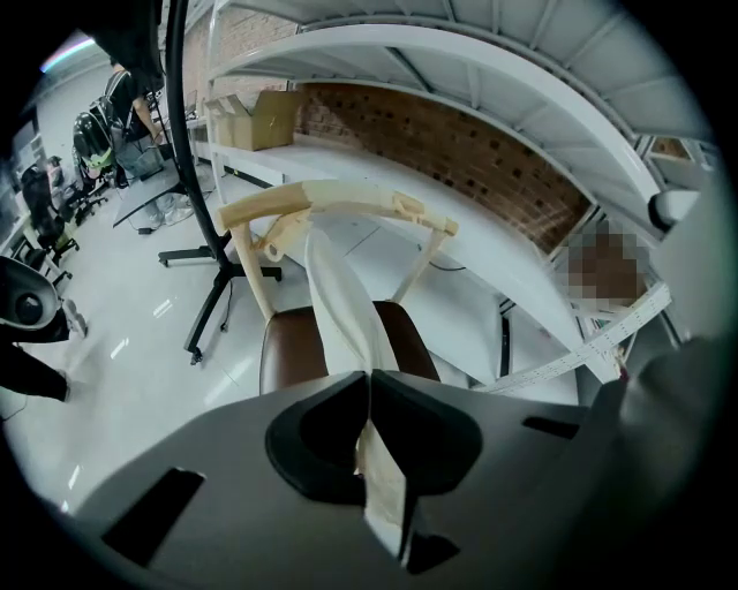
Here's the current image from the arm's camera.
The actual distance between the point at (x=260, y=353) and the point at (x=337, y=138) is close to 1314 mm.
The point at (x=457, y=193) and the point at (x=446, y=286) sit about 503 mm from each other.
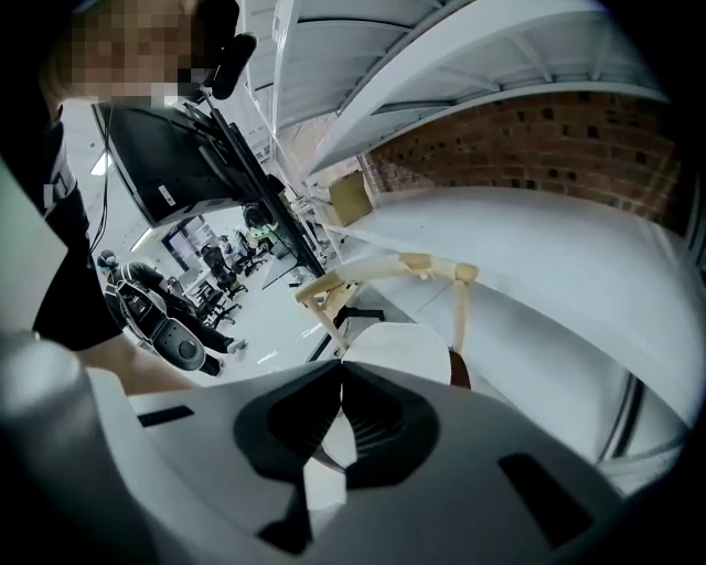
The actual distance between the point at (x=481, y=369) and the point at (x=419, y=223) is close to 587 mm.
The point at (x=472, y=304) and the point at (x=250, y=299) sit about 2788 mm from each other.
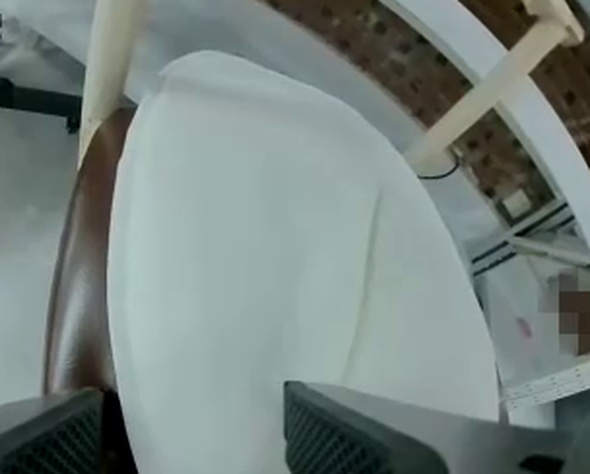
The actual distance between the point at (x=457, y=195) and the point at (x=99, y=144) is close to 1162 mm.
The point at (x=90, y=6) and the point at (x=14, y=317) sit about 900 mm from each other.
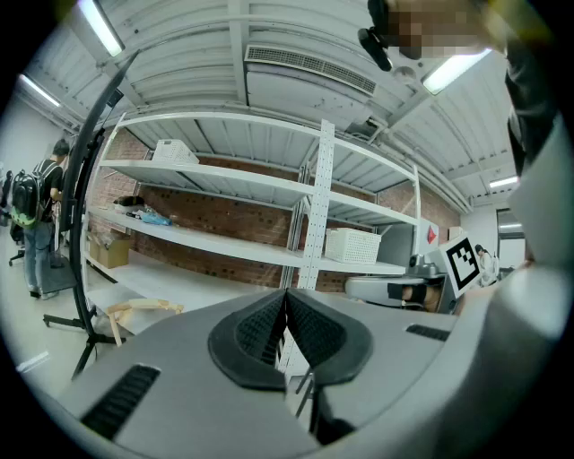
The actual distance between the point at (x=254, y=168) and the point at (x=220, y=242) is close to 942 mm.
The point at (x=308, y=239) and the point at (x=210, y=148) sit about 1276 mm from each other.
